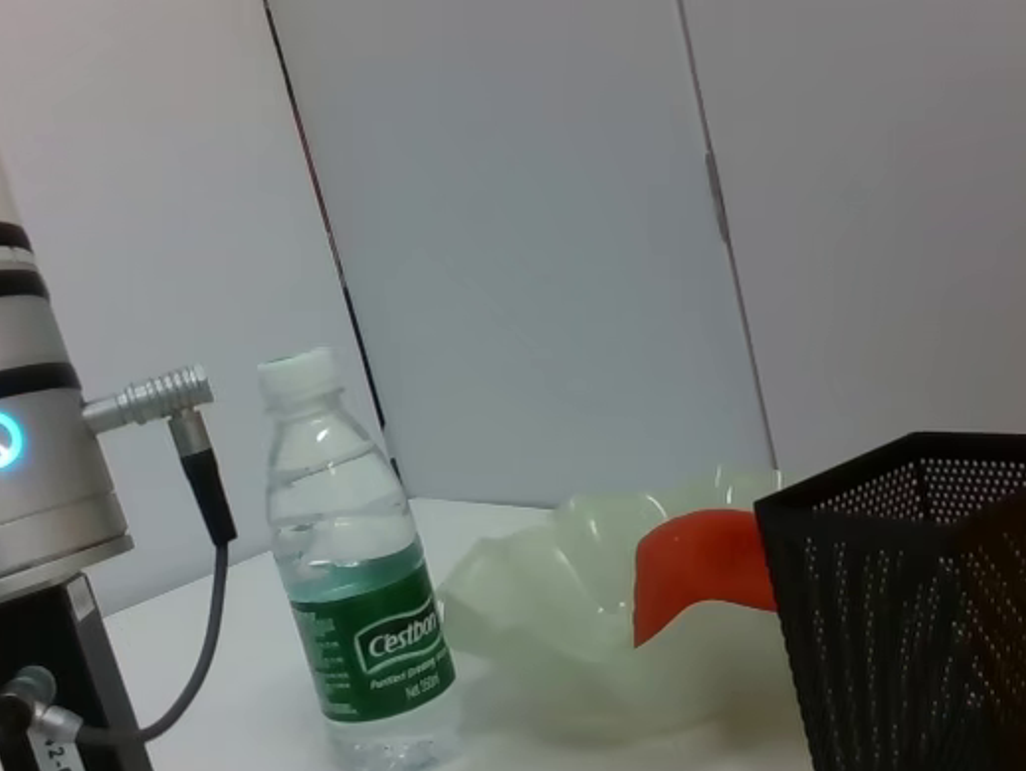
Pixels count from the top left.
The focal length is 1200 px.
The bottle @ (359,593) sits 47.6 centimetres from the camera.
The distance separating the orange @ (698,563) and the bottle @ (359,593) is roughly 13.4 centimetres.
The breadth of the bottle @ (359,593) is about 5.8 centimetres.
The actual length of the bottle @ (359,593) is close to 17.6 centimetres.
